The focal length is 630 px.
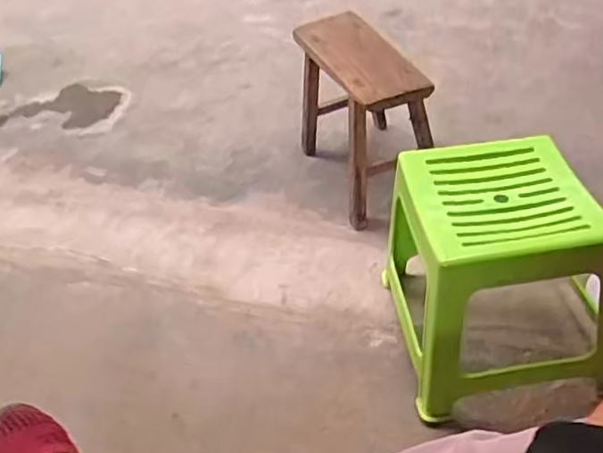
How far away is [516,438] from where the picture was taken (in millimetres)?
506

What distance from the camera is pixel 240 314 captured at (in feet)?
3.62

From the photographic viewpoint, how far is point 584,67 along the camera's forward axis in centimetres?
145.0

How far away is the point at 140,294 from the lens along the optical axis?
3.877 ft

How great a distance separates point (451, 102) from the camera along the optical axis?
154.6 cm

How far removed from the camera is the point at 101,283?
1.21m

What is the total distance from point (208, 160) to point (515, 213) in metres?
0.85

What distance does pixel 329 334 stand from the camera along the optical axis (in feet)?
3.44

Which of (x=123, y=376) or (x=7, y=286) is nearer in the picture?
(x=123, y=376)

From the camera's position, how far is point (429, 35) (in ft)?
5.57

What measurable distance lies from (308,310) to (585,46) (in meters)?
0.98

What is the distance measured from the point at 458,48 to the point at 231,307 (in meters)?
0.98

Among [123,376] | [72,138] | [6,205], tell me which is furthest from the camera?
[72,138]

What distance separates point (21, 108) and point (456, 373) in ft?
4.43

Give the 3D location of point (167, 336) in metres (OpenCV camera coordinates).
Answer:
(-0.217, 0.182, 1.090)

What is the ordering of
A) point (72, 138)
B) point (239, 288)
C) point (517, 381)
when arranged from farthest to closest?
point (72, 138), point (239, 288), point (517, 381)

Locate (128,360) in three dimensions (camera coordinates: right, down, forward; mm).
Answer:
(-272, 215, 1062)

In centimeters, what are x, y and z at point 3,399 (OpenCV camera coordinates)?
(-44.7, 26.4, 103.4)

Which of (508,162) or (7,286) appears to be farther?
(7,286)

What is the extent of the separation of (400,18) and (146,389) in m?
1.20

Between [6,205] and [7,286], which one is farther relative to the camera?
[6,205]

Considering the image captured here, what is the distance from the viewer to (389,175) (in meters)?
1.25

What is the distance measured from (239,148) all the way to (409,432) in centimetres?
86.1
